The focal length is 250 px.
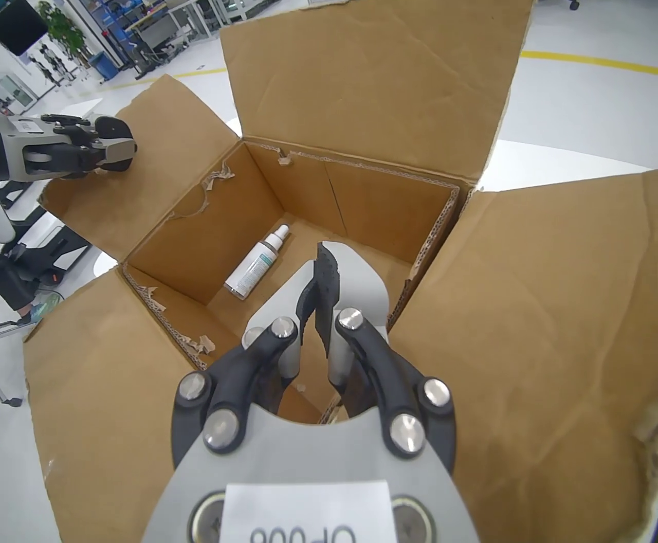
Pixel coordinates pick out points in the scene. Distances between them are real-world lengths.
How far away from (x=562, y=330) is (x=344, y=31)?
0.249 meters

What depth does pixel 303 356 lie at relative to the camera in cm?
32.2

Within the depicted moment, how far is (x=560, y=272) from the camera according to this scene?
11.7 cm

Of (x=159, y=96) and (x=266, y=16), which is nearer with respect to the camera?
(x=266, y=16)

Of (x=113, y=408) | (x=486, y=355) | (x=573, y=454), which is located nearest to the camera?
(x=573, y=454)

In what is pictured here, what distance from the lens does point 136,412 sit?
17.6cm

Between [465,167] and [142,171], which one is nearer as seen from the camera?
[465,167]

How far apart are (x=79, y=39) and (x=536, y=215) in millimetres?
7378

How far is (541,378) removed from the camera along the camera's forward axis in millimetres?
99

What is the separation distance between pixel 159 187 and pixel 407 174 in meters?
0.286

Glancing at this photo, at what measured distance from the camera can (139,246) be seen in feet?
0.957

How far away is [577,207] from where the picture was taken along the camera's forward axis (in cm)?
13.0

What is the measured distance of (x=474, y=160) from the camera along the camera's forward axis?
179 mm

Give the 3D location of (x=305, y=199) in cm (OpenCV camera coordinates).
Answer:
(-2.5, -9.3, 37.1)

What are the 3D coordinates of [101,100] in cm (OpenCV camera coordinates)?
(-138.7, -101.7, 143.9)

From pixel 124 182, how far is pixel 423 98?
0.324m

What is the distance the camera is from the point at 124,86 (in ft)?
12.776

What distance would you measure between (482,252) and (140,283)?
328 millimetres

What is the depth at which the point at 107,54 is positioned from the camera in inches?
169.39

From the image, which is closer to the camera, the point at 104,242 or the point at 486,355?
the point at 486,355

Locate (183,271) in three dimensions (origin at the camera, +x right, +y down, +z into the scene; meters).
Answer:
(-0.195, 0.014, 0.347)

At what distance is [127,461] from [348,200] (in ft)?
1.022

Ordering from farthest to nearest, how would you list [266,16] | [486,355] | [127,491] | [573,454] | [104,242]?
[104,242] → [266,16] → [127,491] → [486,355] → [573,454]
